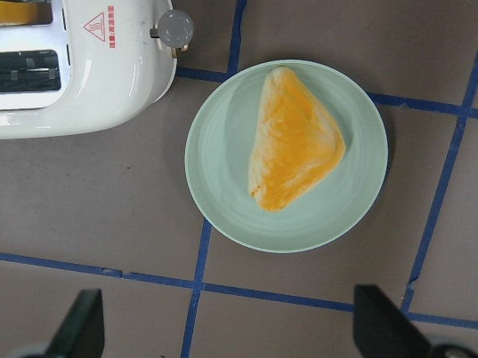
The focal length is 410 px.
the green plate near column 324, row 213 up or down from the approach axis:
down
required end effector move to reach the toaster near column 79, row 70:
86 mm to the left, 97 mm up, 113 mm forward
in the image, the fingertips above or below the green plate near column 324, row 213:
below
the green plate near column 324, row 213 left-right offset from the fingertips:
124 mm to the right
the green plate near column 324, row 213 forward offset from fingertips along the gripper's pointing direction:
274 mm
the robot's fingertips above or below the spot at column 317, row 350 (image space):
above
